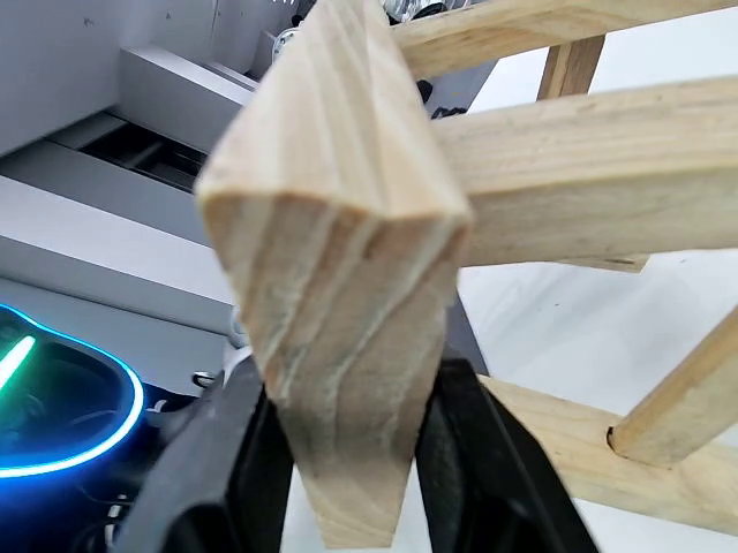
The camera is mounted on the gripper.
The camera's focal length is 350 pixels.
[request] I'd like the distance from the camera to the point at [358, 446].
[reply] 2.9 inches
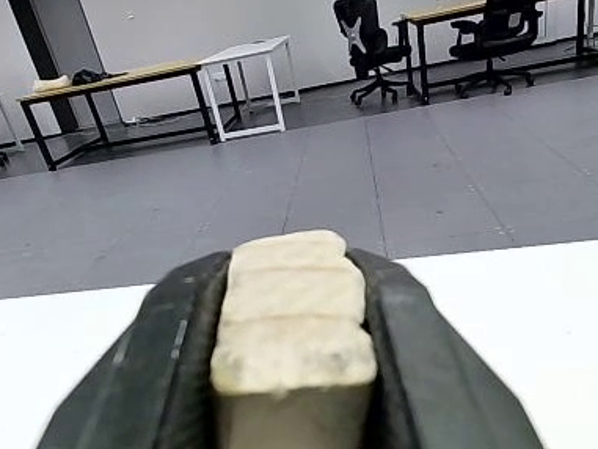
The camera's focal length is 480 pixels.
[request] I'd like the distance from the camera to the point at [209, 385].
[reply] 2.5 inches
